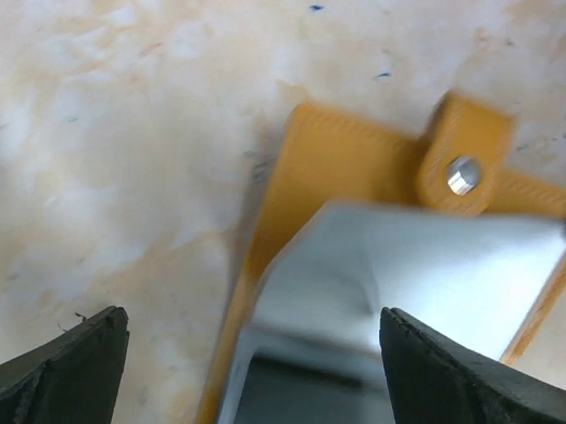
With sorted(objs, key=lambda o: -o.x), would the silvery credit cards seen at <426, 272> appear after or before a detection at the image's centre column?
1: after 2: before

2

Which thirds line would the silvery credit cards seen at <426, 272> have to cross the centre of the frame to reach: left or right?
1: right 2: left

2

